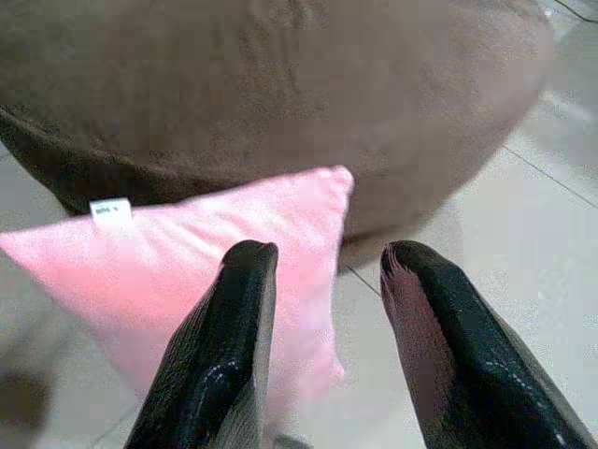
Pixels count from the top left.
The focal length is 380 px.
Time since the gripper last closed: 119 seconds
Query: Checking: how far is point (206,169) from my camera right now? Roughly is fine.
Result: 32 cm
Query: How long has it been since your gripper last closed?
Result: It has been 119 seconds since my gripper last closed.
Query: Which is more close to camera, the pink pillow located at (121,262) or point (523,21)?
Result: The pink pillow located at (121,262)
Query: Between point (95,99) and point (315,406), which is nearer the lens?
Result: Point (95,99)
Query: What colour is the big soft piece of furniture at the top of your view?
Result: It is brown.
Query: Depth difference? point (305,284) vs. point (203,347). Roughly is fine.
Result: 26 cm
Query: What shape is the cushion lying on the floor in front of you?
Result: The cushion is roughly square, with pointed corners.
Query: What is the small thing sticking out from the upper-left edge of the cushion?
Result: A white fabric tag
